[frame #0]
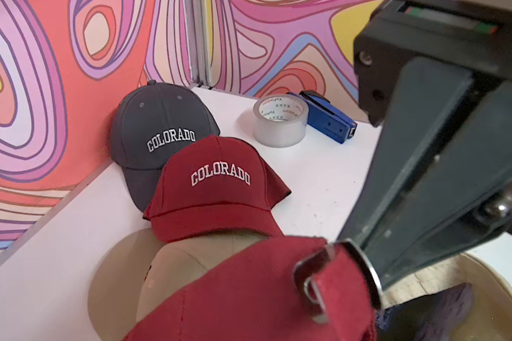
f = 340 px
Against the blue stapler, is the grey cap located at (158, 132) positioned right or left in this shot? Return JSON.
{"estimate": "left"}
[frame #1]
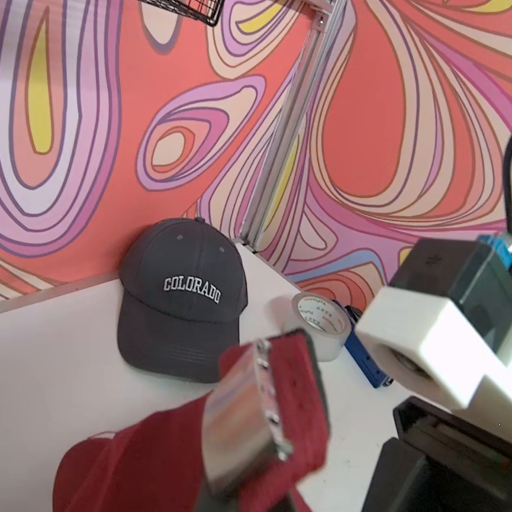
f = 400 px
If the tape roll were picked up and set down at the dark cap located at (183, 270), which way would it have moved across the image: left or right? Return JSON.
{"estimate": "left"}
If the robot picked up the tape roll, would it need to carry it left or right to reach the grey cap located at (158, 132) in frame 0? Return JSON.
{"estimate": "left"}
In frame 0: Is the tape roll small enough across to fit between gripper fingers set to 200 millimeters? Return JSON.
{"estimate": true}
